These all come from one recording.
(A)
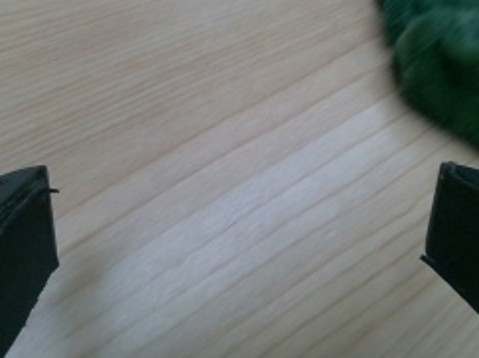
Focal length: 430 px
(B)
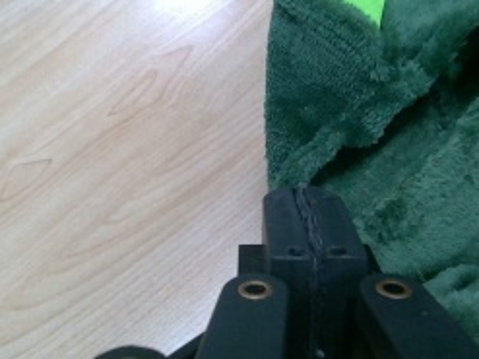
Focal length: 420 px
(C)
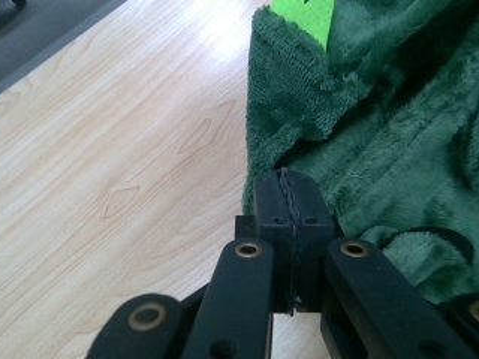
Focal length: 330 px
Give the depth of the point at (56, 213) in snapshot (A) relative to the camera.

Along the camera's viewing axis, the point at (56, 213) in snapshot (A) is 12.4 cm out.

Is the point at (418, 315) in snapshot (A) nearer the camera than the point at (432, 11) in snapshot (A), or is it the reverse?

Of the point at (418, 315) in snapshot (A) and the point at (432, 11) in snapshot (A), the shallower in depth is the point at (418, 315) in snapshot (A).

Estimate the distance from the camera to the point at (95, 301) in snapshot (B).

Relative to the camera, the point at (95, 301) in snapshot (B) sits at a depth of 18.3 cm.

